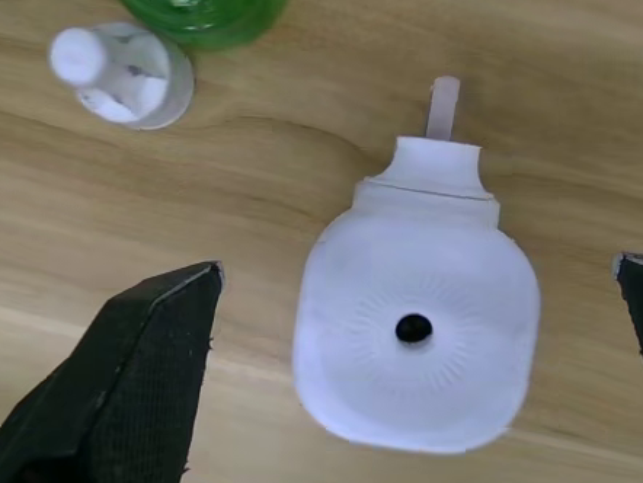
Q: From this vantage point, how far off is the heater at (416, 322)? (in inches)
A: 4.6in
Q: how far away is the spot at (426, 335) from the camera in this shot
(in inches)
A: 4.6in
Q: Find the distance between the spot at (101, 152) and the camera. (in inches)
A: 6.9in
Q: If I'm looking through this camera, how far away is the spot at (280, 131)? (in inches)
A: 6.7in
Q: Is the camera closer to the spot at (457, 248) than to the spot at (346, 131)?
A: Yes
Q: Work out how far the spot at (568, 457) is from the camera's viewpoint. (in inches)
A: 6.6in
